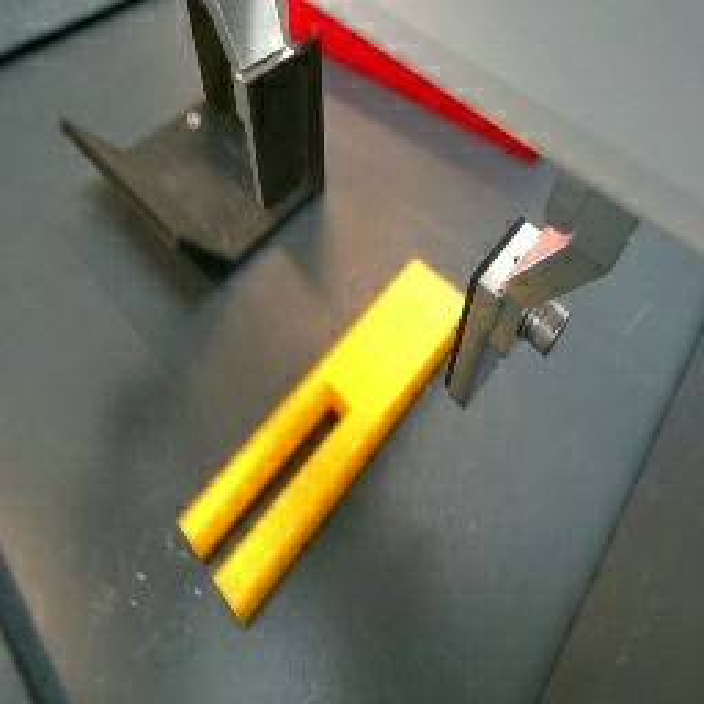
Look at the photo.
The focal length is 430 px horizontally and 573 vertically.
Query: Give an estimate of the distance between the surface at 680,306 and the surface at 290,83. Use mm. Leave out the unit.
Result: 227
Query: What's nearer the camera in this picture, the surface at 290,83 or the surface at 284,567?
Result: surface at 290,83
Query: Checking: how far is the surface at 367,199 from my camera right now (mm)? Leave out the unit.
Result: 276
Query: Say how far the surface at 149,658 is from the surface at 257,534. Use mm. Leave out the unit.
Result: 51
